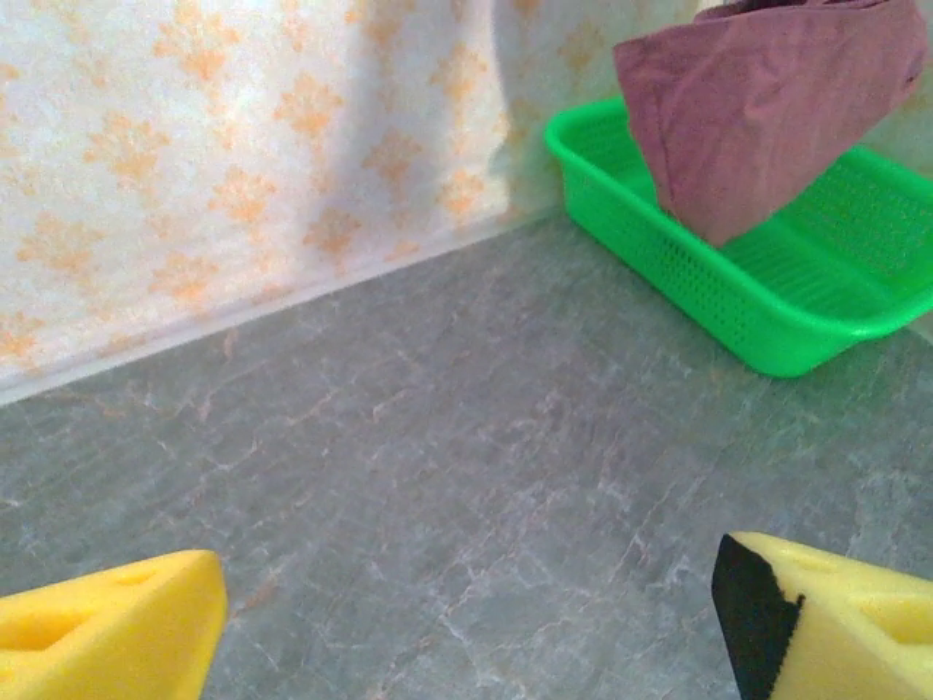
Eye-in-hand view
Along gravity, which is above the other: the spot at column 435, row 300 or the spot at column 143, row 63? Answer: The spot at column 143, row 63
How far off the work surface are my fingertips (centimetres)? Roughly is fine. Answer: 28 cm
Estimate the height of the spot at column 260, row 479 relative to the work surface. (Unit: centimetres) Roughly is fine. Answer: 0 cm
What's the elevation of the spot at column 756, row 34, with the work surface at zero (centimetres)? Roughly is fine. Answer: 24 cm
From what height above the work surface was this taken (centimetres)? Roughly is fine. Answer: 37 cm
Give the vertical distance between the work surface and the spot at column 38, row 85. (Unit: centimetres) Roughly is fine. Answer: 21 cm
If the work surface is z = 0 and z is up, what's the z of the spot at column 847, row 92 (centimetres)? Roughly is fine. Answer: 21 cm
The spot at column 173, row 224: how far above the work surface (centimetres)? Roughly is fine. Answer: 9 cm
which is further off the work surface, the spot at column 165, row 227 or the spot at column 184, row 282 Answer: The spot at column 165, row 227
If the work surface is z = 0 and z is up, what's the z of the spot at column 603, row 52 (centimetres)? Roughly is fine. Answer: 15 cm
